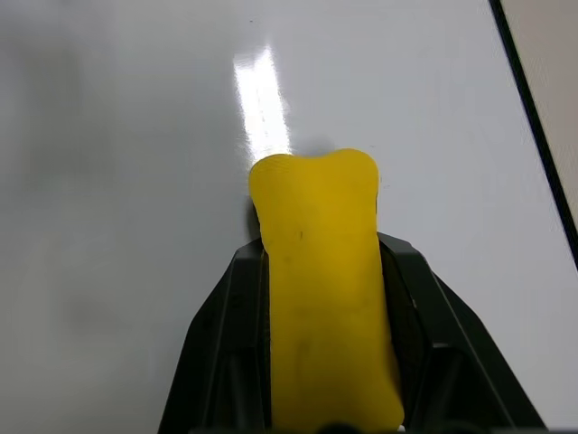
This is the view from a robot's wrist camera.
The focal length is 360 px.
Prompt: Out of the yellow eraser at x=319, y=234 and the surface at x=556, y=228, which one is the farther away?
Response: the surface at x=556, y=228

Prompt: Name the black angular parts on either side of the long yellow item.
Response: gripper fingers

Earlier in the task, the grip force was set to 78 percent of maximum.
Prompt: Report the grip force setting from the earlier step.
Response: 78 percent of maximum

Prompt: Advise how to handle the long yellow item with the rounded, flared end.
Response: Hold it by its narrower sides with a steady, moderate grip so that it doesn't slip or get squashed.

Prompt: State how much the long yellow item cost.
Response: I can't tell what it cost from a photo.

